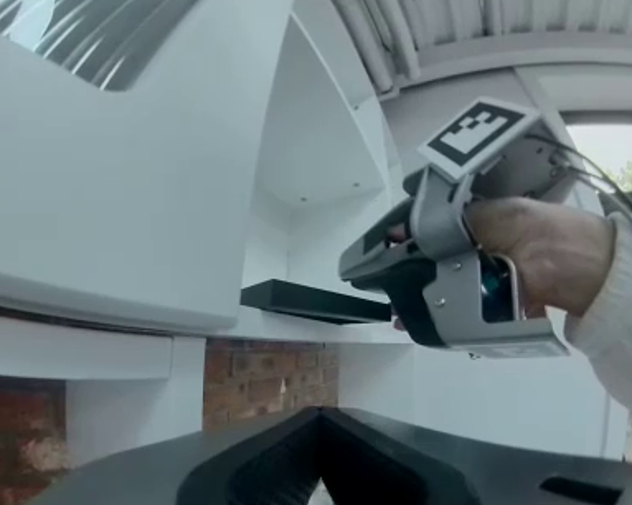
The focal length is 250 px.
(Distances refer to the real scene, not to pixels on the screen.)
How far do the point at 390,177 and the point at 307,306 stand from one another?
81.5cm

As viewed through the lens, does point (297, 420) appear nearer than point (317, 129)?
Yes

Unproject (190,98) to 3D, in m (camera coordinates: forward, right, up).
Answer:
(0.080, -0.045, 0.058)

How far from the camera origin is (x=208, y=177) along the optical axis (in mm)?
83

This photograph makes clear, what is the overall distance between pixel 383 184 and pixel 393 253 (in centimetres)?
37.4

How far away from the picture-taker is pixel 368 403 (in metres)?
0.648

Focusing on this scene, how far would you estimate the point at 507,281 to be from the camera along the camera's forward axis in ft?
0.375

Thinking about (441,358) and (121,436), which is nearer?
(121,436)

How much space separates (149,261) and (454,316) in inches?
5.35

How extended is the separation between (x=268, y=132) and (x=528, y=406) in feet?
3.233

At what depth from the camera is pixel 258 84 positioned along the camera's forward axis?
118 mm

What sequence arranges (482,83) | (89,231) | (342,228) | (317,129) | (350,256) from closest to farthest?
(89,231)
(350,256)
(317,129)
(342,228)
(482,83)

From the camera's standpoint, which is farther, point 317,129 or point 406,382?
point 406,382

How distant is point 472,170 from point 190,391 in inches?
6.69

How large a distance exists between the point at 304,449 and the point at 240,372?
0.448 metres

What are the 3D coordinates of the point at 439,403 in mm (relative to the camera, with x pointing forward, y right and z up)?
(625, 383, -448)

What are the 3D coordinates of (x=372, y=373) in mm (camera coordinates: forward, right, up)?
(676, 171, -359)

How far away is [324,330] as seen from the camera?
180mm

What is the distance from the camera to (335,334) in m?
0.197

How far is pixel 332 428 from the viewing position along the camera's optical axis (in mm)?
85

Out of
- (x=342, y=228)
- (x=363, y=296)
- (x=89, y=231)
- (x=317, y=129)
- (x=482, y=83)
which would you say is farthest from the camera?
(x=482, y=83)

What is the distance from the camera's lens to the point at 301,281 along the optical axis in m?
0.549

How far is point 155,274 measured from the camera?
6.1 cm
